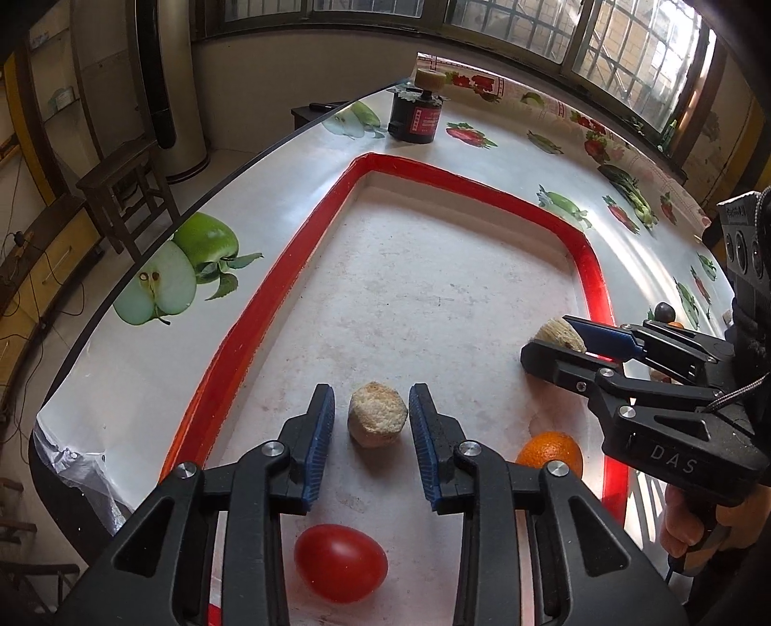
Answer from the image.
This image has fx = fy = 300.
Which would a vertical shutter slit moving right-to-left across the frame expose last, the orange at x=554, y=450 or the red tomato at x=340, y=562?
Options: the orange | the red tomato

the red tomato

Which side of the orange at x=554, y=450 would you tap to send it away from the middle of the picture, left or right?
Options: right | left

left

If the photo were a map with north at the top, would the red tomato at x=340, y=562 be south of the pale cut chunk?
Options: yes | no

yes

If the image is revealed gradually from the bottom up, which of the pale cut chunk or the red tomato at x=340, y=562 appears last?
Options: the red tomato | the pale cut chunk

the pale cut chunk

